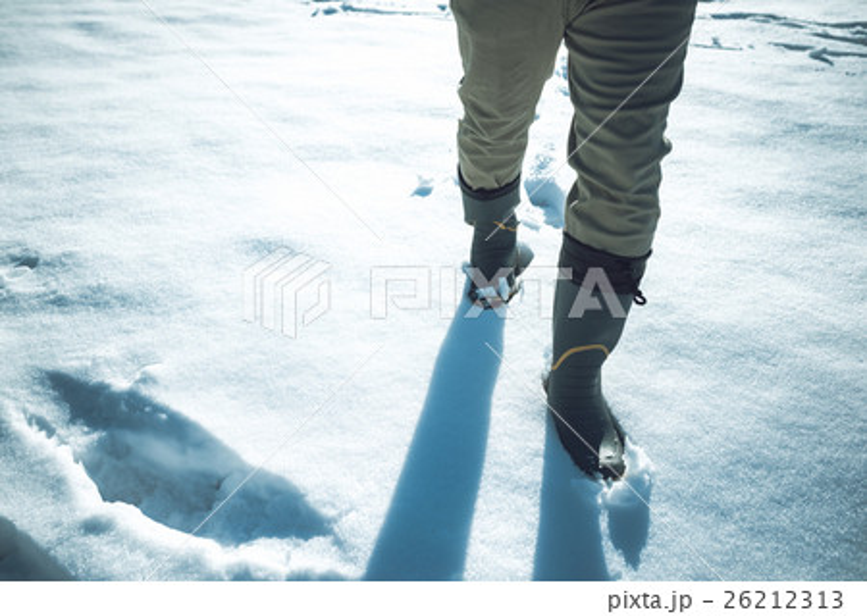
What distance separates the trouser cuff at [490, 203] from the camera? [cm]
145

